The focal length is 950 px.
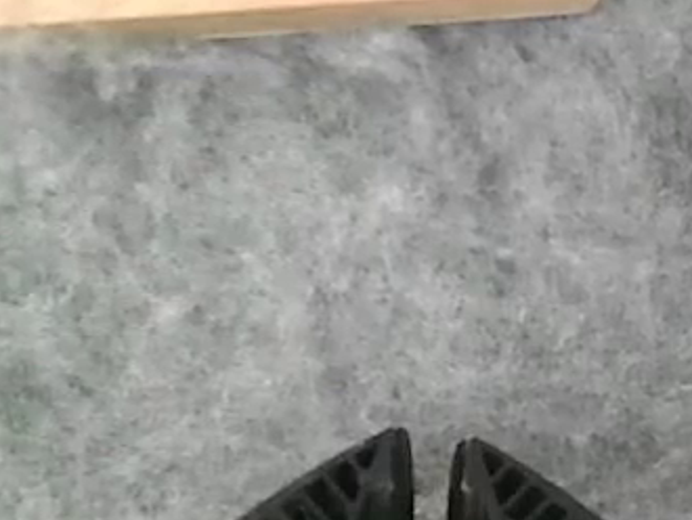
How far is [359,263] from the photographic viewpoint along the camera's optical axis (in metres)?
0.137

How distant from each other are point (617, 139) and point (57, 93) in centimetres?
8.1

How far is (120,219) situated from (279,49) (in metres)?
0.034

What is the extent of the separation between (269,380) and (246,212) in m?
0.024

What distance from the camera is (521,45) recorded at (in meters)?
0.139

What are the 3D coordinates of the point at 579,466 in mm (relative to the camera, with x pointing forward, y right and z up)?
(134, 34, -30)

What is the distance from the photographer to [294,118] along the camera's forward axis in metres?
0.142

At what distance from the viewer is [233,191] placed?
0.464 ft

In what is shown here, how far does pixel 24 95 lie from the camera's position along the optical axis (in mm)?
144

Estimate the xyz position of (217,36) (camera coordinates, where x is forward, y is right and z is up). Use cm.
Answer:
(14.4, -1.9, 3.3)

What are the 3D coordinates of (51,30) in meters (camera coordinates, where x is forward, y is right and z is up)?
(0.144, -0.042, 0.033)

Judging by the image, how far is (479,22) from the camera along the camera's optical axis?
0.142 meters

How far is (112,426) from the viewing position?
139 millimetres

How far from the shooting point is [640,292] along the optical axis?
5.27 inches

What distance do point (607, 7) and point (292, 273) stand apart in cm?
6.1

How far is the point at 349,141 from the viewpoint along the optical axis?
0.141 metres

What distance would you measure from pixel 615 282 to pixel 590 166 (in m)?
0.017
